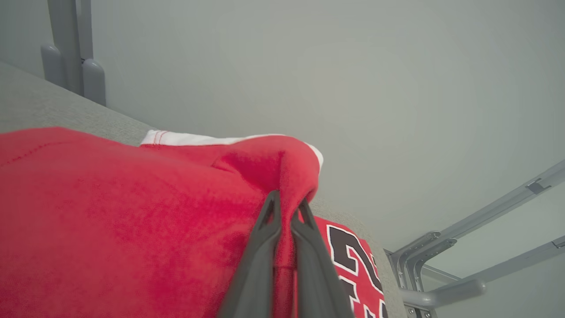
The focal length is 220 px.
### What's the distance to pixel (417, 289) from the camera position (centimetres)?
Somewhere near 67.4 centimeters.

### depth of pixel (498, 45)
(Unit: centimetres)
Maybe 32.5 centimeters.

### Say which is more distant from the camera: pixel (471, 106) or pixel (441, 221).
That's pixel (441, 221).

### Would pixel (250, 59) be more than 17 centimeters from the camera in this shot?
yep

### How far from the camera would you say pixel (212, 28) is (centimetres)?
Its depth is about 36.9 centimeters.

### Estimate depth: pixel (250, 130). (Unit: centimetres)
Its depth is about 48.7 centimeters.

